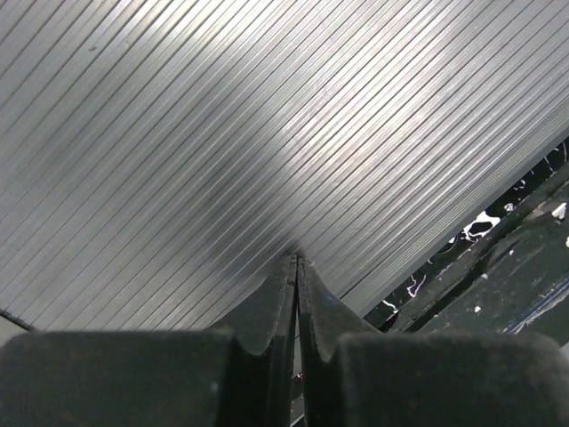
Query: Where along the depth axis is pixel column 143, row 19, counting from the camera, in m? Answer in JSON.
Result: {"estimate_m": 0.109}
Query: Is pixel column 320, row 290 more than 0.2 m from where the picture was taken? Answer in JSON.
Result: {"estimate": false}
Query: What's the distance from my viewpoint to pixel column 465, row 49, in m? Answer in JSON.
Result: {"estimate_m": 0.121}
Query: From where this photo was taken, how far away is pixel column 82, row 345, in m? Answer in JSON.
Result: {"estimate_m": 0.034}
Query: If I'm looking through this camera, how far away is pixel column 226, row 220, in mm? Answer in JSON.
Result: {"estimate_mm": 132}
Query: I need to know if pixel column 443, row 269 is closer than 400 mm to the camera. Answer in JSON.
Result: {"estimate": true}
